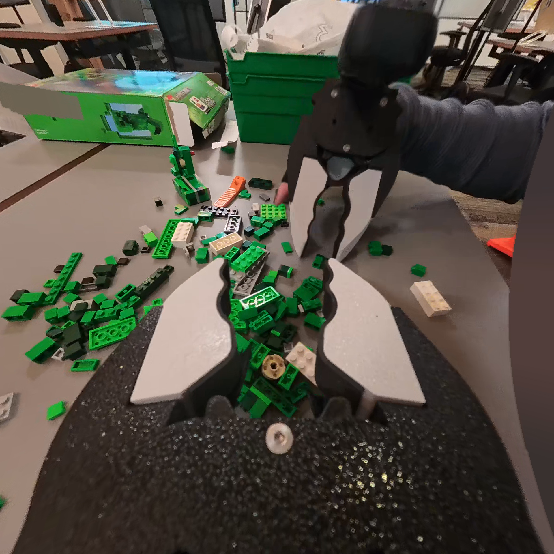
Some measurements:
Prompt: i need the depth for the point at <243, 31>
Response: I'd say 399.0 cm.

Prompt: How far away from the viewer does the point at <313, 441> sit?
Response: The depth is 4.9 cm.

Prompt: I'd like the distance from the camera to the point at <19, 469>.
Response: The camera is 13.2 cm from the point at <19, 469>.

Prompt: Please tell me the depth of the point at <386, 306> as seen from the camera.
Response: Roughly 9.2 cm.

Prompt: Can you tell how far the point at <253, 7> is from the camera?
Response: Around 161.7 cm.

